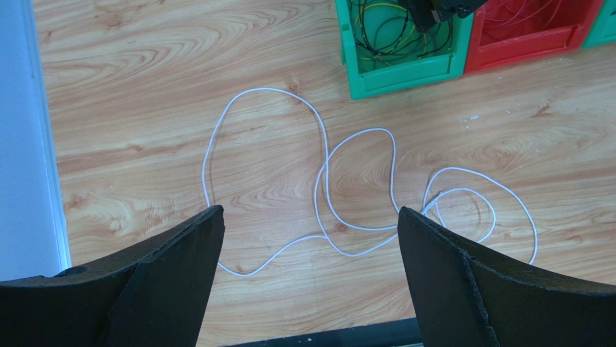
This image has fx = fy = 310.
[request] How much farther forward along the approach axis is the red plastic bin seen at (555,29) than the fingertips in centimeters?
[reply] 23.1
[request] From the wrist camera, does the red plastic bin show up left or right of the gripper?
[reply] right
